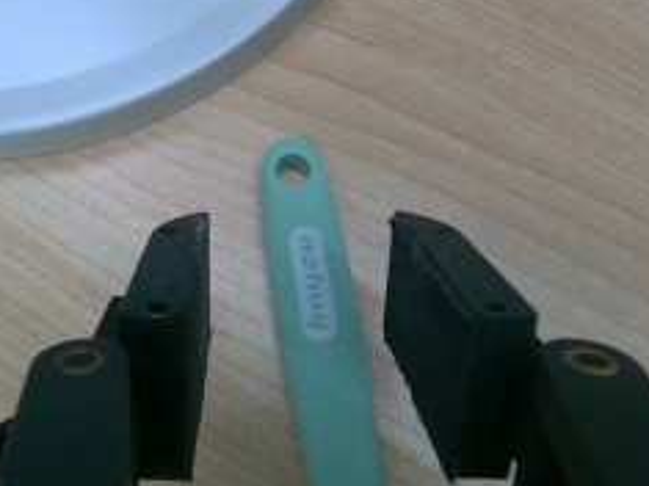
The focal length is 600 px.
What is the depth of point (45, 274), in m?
0.137
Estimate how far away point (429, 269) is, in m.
0.082
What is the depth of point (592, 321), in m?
0.129
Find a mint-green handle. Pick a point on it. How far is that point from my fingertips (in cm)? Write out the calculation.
Where the fingertips would meet: pixel (297, 258), depth ≈ 11.2 cm
Mint-green handle: pixel (324, 335), depth ≈ 12.4 cm
Ahead = object depth - fingertip depth = 12.4 - 11.2 = 1.2 cm
Right of the fingertips ≈ 0.6 cm
Down from the fingertips ≈ 1.7 cm
Distance = sqrt(ahead^2 + right^2 + down^2) = sqrt(1.2^2 + 0.6^2 + 1.7^2) = 2.2 cm
